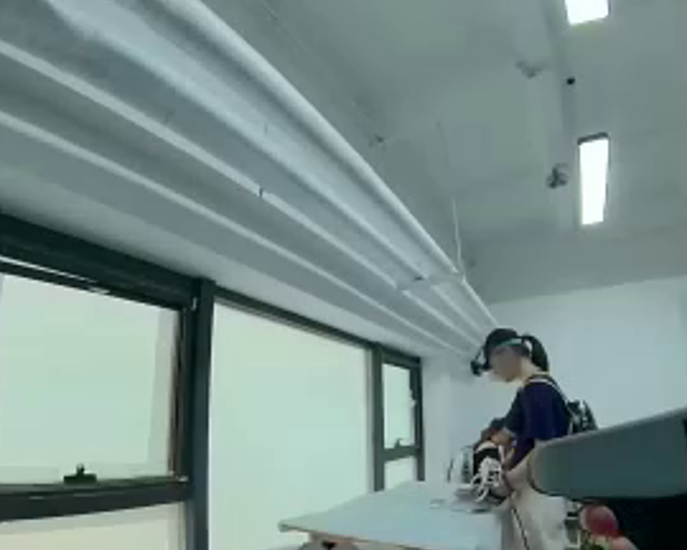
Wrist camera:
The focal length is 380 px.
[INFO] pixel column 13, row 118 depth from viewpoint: 3 feet
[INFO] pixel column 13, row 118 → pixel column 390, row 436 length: 10 feet
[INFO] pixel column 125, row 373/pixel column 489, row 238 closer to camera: pixel column 125, row 373
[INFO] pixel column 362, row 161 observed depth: 5 feet
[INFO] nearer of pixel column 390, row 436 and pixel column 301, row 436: pixel column 301, row 436
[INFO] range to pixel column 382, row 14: 7 feet
